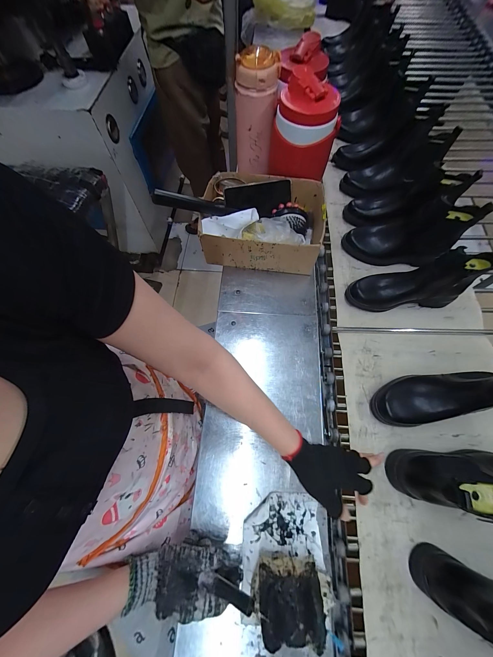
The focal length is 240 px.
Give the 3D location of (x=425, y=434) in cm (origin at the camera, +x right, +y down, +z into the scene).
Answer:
(35.1, 20.8, 47.3)

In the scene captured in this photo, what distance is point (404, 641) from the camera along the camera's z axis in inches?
14.45

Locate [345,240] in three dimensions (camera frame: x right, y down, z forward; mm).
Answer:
(262, -233, 639)

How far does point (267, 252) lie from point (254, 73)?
36.0cm

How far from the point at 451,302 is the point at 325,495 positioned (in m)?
0.531

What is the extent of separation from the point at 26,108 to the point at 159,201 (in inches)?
32.79

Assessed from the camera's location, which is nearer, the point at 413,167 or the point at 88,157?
the point at 413,167

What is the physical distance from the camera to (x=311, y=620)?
0.982ft

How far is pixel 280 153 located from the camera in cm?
57.8

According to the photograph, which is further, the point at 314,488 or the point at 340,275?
the point at 340,275

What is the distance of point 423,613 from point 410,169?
0.925 meters

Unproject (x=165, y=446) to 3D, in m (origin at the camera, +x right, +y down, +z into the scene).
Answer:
(-0.122, 0.177, 0.363)

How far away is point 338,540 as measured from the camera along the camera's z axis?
42.1cm

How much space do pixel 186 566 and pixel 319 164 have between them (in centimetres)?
78.6

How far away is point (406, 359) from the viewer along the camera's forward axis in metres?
0.522

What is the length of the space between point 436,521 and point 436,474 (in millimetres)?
141

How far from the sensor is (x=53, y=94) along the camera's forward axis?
86.5 cm

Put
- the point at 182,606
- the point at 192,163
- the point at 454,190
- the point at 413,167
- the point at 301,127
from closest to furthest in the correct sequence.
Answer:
the point at 182,606 → the point at 301,127 → the point at 454,190 → the point at 413,167 → the point at 192,163

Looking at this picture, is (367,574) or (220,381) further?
(367,574)

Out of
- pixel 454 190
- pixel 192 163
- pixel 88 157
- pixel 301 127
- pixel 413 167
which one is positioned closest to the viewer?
pixel 301 127

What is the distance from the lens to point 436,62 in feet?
3.188

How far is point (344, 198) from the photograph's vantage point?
0.715 m

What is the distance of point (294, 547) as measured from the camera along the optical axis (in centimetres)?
38.7
